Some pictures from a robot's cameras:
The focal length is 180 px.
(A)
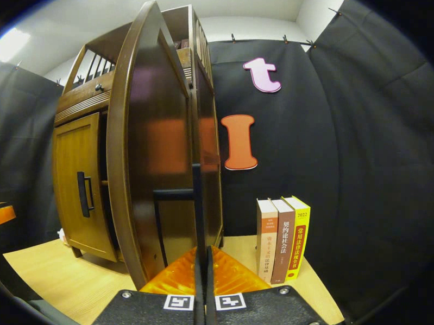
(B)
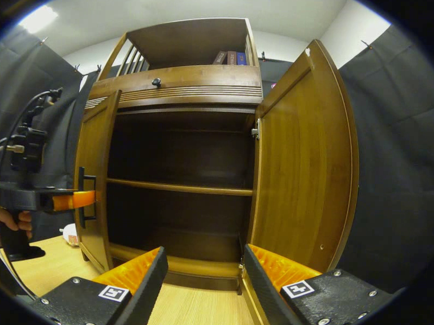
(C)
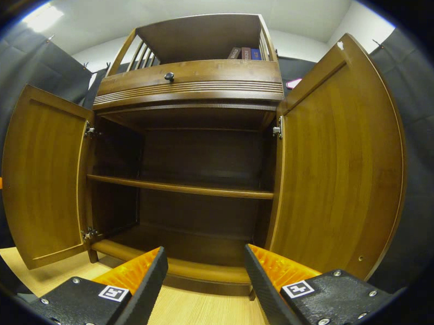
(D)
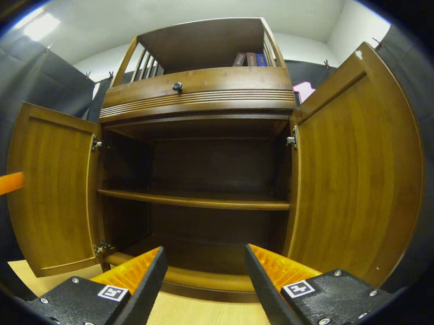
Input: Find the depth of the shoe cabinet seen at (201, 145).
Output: About 78.7 centimeters.
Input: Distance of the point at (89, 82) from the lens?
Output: About 103.9 centimeters.
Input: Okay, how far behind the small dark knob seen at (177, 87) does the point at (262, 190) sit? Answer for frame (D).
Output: About 29.6 centimeters.
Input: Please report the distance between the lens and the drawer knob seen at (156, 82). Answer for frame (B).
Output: About 43.3 centimeters.
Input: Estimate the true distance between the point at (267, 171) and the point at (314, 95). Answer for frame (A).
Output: About 60.7 centimeters.
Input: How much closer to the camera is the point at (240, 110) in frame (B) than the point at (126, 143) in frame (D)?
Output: 17.1 centimeters.
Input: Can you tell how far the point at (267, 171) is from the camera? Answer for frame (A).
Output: About 87.1 centimeters.
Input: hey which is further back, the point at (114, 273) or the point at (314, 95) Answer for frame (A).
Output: The point at (314, 95).
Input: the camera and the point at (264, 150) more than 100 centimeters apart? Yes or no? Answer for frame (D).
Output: No.
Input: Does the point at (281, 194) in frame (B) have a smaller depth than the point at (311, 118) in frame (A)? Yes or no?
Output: Yes.
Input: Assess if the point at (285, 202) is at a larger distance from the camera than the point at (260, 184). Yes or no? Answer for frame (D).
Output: No.
